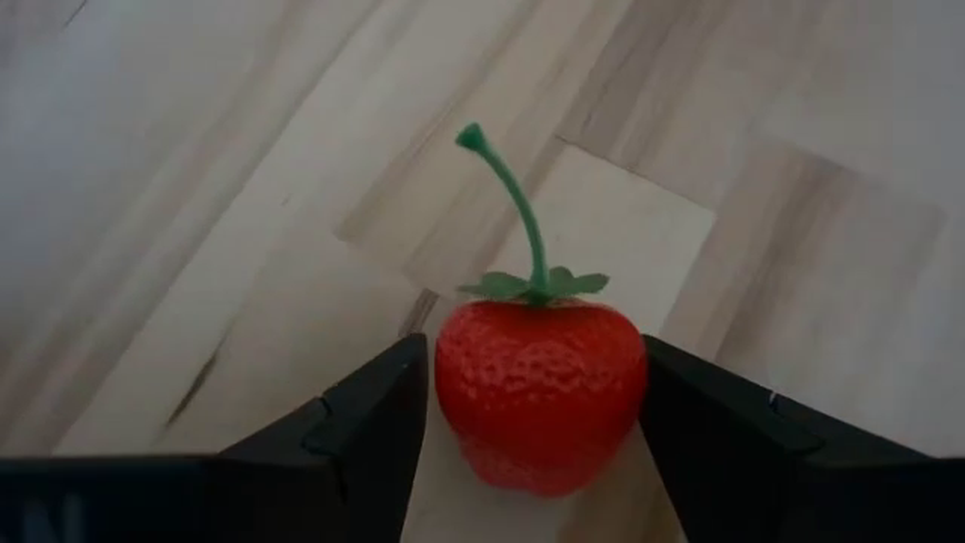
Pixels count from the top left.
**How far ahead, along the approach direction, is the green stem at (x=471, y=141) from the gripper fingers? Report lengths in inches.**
1.5in

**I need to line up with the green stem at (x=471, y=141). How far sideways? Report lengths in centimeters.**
Left 1.4cm

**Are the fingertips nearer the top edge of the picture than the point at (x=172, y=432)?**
Yes

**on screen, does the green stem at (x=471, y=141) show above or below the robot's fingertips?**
Above

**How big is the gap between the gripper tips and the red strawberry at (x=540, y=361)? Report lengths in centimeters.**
2.4cm

